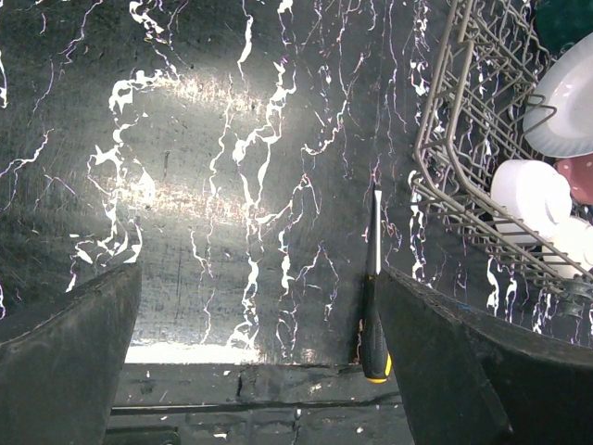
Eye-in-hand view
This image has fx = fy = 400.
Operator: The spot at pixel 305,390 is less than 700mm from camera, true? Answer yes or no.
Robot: yes
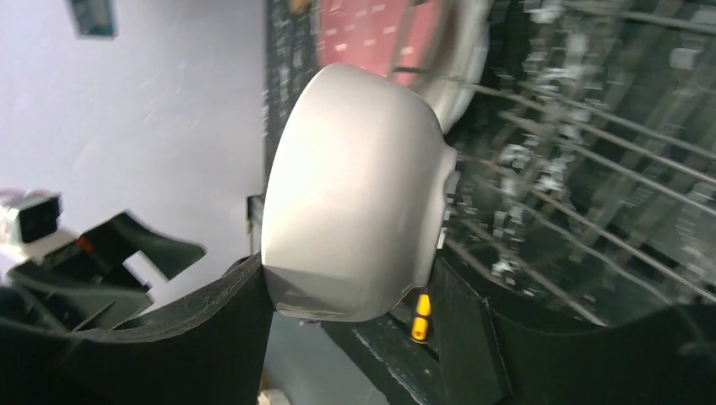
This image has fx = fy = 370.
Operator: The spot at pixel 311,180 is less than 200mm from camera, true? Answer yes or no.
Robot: yes
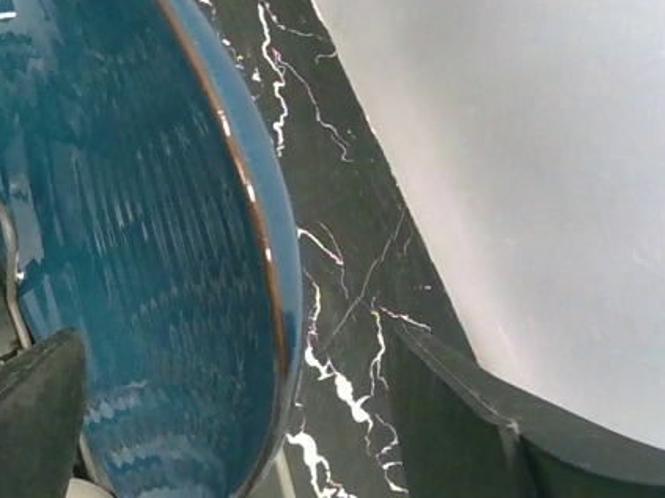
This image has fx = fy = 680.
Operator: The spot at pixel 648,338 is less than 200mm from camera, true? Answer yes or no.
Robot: no
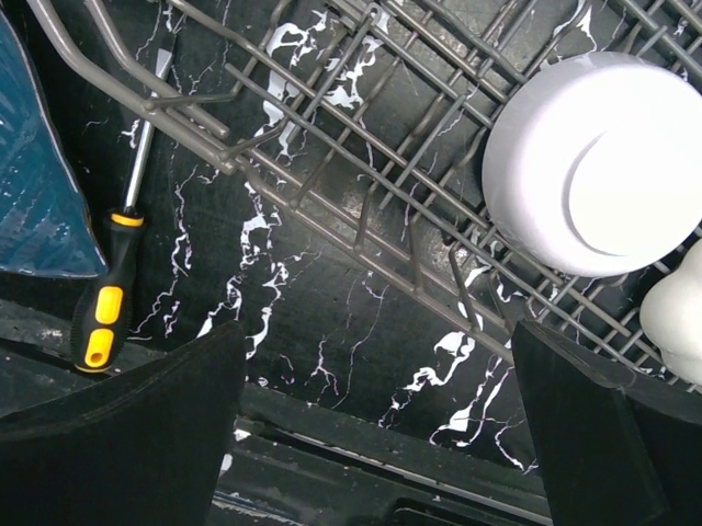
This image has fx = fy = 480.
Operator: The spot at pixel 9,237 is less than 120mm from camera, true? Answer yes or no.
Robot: no
